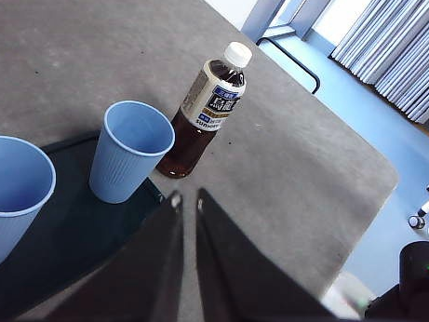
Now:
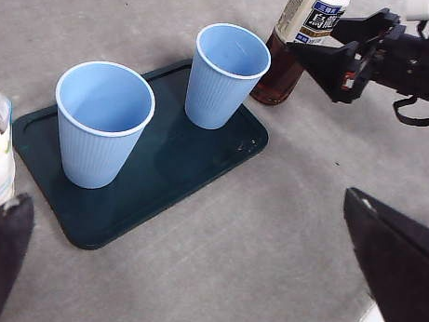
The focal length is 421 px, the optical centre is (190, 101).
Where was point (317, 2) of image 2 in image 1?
[217, 87]
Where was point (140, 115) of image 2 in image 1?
[38, 193]
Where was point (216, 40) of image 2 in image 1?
[123, 117]
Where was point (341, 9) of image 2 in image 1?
[238, 95]
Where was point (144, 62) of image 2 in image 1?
[50, 132]
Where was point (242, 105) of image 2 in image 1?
[147, 179]
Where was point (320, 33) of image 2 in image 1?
[220, 114]
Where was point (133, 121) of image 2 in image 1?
[31, 199]
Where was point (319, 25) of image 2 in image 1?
[219, 108]
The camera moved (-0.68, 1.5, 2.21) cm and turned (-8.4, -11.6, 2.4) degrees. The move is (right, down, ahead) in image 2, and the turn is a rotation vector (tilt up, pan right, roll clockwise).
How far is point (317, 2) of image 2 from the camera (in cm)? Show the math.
In image 1: (217, 87)
Lens distortion: small
Corrected for the turn = (217, 87) rotated by (8.4, 11.6, -2.4) degrees = (304, 20)
Parallax in y = 20 - 2 = 18 px
Pixels from centre = 20 - 101 = -81 px
Depth = (focal length * move down - pixels from centre * move ahead) / parallax = (421 * 1.5 - (-81) * 2.21) / 18 = (631.5 - (-179.01)) / 18 = 810.51 / 18 = 45.0 cm
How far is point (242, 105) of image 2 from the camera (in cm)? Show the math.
In image 1: (147, 179)
Lens distortion: small
Corrected for the turn = (147, 179) rotated by (8.4, 11.6, -2.4) degrees = (235, 116)
Parallax in y = 116 - 105 = 11 px
Pixels from centre = 116 - 101 = 15 px
Depth = (focal length * move down - pixels from centre * move ahead) / parallax = (421 * 1.5 - 15 * 2.21) / 11 = (631.5 - 33.15) / 11 = 598.35 / 11 = 54.4 cm
